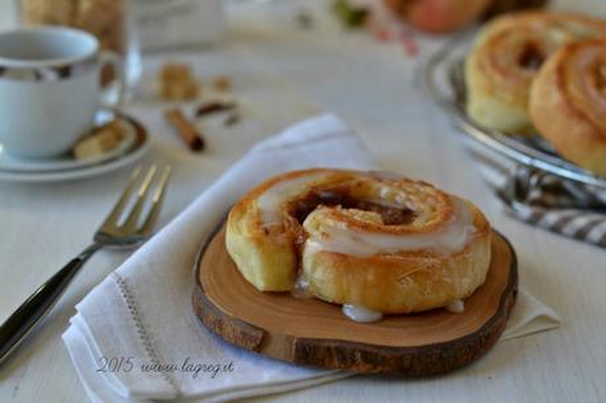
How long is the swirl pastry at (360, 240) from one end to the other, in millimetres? 94 millimetres
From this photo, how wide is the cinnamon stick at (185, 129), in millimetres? 8 millimetres
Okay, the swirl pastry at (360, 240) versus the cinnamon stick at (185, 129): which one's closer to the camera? the swirl pastry
